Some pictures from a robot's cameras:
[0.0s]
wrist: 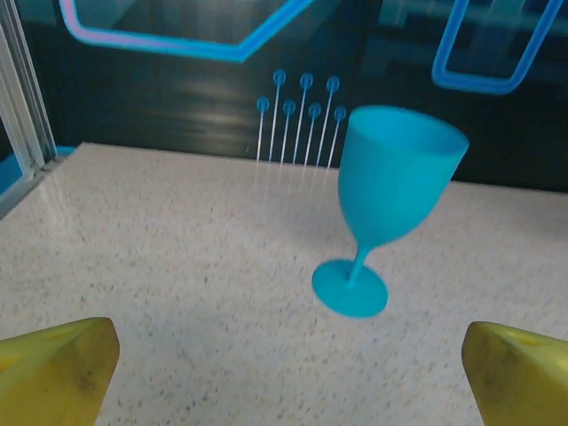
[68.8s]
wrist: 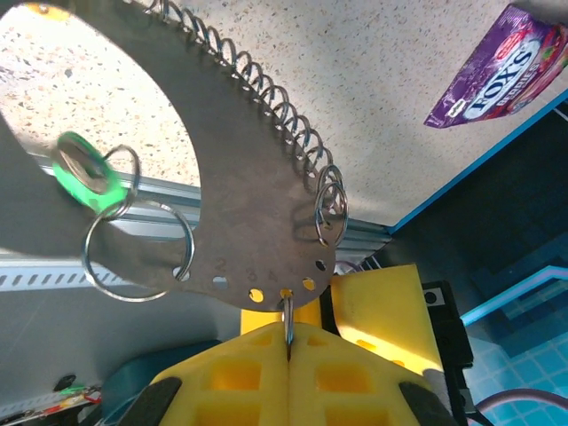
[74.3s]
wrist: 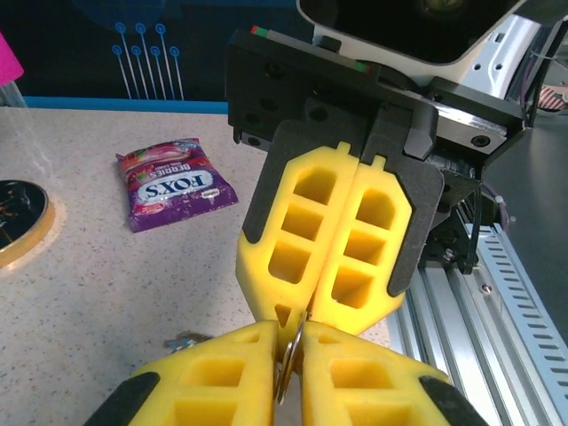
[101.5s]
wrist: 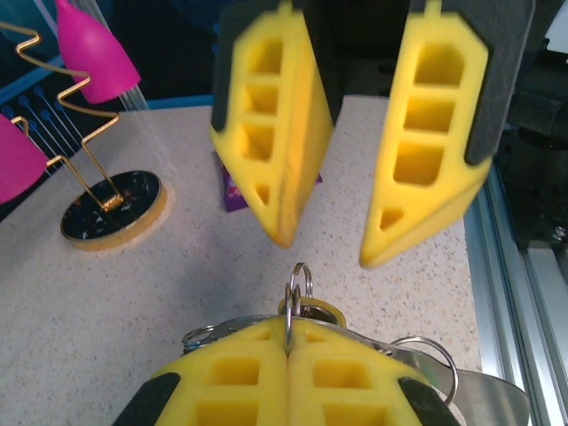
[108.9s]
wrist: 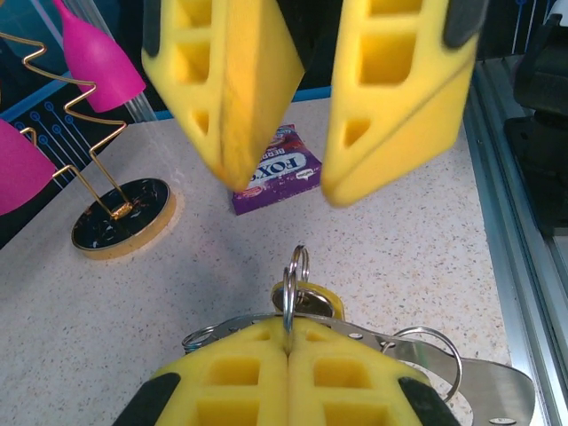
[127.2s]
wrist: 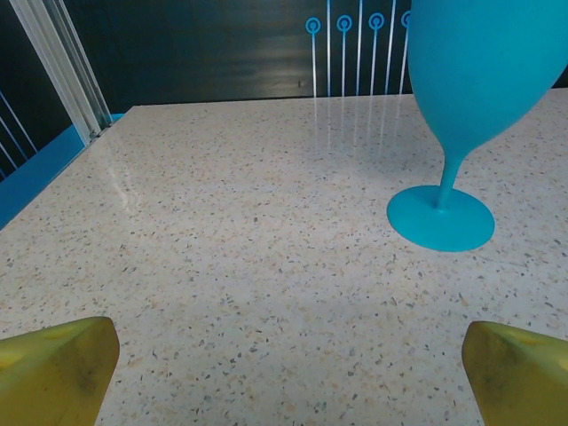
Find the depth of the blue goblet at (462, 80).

about 16.6 cm

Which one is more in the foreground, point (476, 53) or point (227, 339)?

point (476, 53)

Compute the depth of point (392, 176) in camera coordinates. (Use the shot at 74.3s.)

about 10.1 cm

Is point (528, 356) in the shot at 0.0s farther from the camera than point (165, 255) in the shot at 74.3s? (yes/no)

no

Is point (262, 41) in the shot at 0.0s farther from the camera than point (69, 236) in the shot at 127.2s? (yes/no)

yes

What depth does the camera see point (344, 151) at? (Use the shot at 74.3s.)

about 10.2 cm

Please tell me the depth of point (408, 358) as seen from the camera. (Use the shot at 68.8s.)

about 10.5 cm

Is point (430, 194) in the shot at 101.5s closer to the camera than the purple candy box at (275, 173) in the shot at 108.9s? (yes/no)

yes

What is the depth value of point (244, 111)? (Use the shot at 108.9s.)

about 8.9 cm

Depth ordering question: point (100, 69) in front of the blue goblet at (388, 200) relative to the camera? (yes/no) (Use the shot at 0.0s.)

no

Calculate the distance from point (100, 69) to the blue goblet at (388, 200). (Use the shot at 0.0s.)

about 42.8 cm

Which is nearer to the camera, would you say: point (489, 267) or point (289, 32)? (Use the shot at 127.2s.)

point (489, 267)

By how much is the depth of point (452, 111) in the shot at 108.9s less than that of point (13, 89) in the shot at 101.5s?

53.0 cm

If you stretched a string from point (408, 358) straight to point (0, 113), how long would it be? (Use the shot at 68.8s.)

about 23.4 cm

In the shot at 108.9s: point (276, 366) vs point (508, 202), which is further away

point (508, 202)

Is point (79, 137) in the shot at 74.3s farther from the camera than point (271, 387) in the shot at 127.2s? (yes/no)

yes

